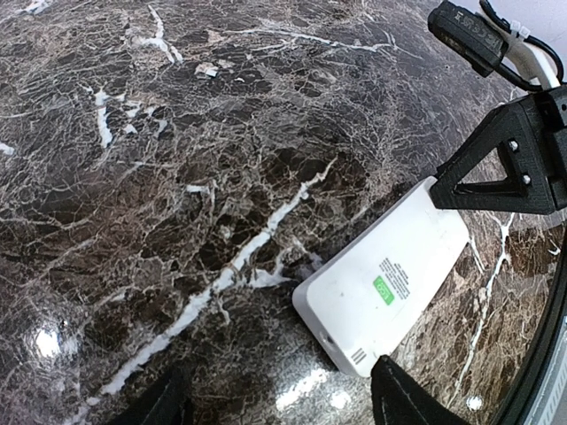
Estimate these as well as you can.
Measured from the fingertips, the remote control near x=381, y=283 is 7.1 cm away.
